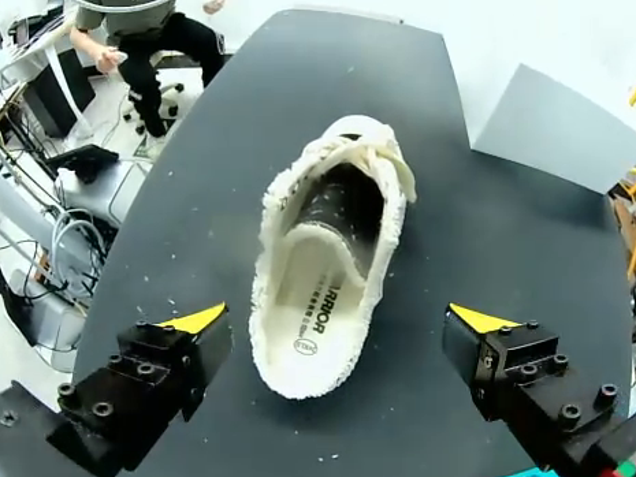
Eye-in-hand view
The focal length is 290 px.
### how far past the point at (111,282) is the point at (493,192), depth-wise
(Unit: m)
0.054

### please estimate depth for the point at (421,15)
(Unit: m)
1.010

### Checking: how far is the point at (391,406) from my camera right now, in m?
0.203

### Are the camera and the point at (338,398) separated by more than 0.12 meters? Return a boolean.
true

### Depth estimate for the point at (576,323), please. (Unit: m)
0.221

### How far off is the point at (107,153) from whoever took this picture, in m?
0.755

